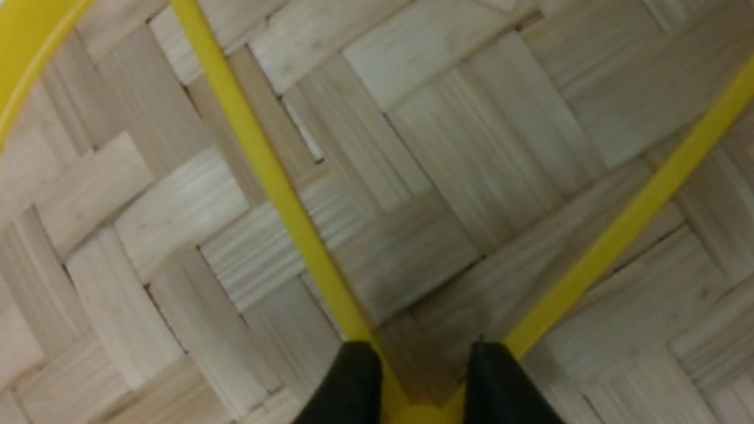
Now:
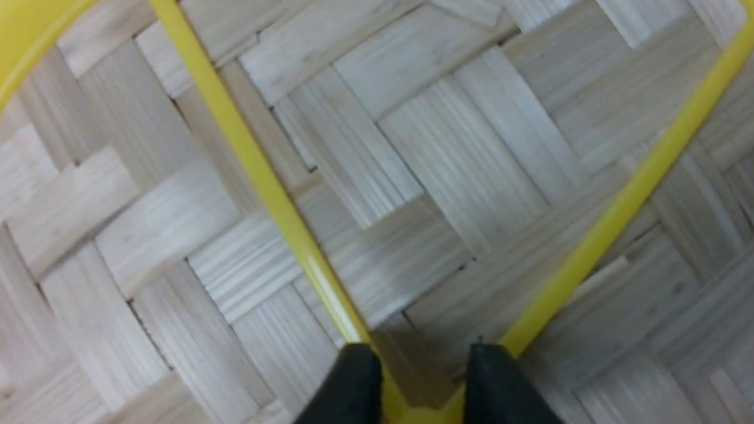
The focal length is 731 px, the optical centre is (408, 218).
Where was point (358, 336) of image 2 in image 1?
moved
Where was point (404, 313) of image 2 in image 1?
moved
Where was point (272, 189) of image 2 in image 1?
moved
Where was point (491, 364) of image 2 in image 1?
on the gripper
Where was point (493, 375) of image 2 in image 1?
on the gripper
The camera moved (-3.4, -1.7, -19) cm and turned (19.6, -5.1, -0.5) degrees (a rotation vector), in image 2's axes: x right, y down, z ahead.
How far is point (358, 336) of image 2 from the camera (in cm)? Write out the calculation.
Match in image 1: it moved, so can't triangulate
Depth ≈ 12.8 cm
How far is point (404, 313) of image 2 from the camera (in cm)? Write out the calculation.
Match in image 1: it moved, so can't triangulate
Depth ≈ 13.0 cm
